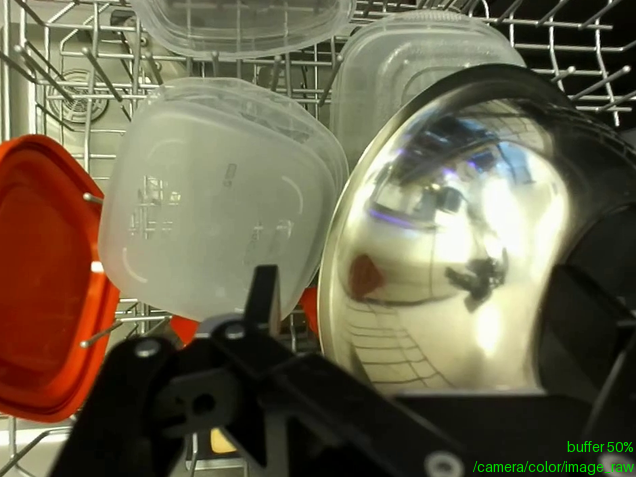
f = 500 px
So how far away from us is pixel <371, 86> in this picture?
around 377 mm

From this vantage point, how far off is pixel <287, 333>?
around 412 mm

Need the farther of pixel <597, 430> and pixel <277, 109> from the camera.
pixel <277, 109>

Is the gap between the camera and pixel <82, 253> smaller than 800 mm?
yes

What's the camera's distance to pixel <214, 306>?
around 336 mm

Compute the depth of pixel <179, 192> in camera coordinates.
around 307 mm

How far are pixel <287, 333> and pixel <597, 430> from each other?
around 347 mm

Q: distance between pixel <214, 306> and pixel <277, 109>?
around 138 mm

